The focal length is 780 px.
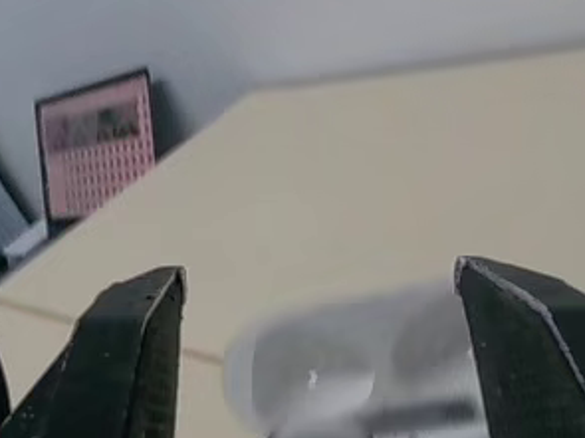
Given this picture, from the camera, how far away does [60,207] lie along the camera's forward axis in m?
1.09

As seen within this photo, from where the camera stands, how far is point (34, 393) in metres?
0.07

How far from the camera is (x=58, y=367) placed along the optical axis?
7.4 centimetres

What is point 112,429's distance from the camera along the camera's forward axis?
0.216ft

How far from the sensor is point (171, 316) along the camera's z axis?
0.10 metres

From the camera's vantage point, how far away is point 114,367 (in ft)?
0.24

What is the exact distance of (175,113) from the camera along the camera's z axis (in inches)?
38.17

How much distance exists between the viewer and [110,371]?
0.07 meters

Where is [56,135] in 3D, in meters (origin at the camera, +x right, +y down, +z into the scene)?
(-0.323, -0.113, 1.043)

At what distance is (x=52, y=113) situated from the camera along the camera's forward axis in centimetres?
103.2

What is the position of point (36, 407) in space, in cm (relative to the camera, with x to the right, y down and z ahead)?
(-2.3, 1.7, 6.9)
